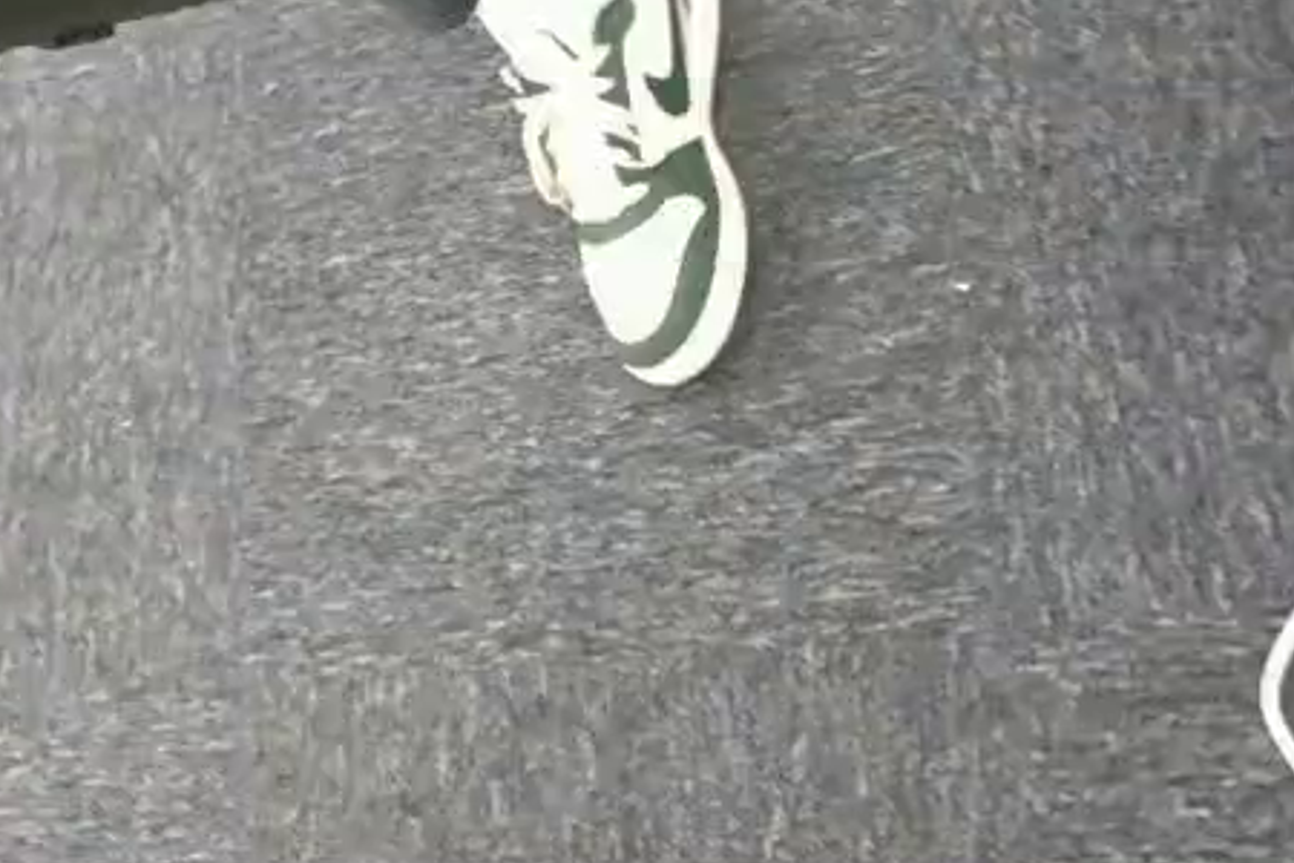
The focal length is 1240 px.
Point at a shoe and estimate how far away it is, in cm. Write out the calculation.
Pixel: (608, 33)
Endpoints: (530, 161), (713, 78)
Apparent size = sqrt((713 - 530)^2 + (161 - 78)^2) = 201 px
True size: about 10.3 cm
Distance = focal length * true size / apparent size = 1240 * 10.3 / 201 = 63.5 cm
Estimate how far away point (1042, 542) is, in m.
0.534
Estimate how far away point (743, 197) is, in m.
0.633
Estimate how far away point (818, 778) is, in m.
0.561
